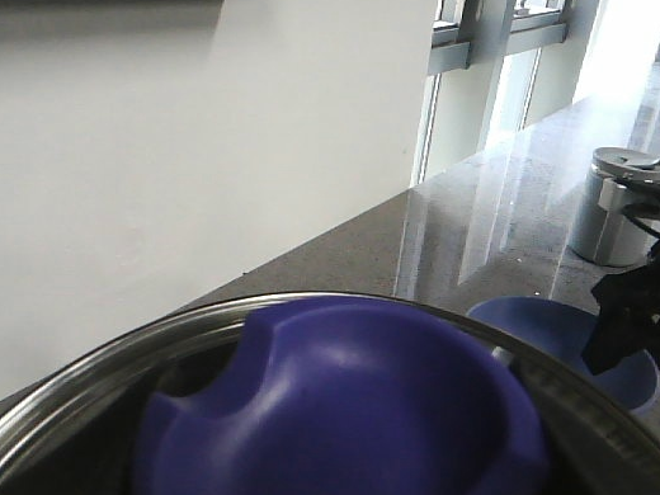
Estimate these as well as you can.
I need to know: is the blue bowl near (542, 324) over 0.3 m from the camera?
=> yes
Tell me the distance from the viewpoint to the surface at (620, 471). Round it.
=> 0.08 m
how far is the surface at (317, 95) from the blue bowl near (542, 324) in real life
Round it.
=> 0.32 m
Estimate depth: the surface at (317, 95). Round it.
=> 0.65 m
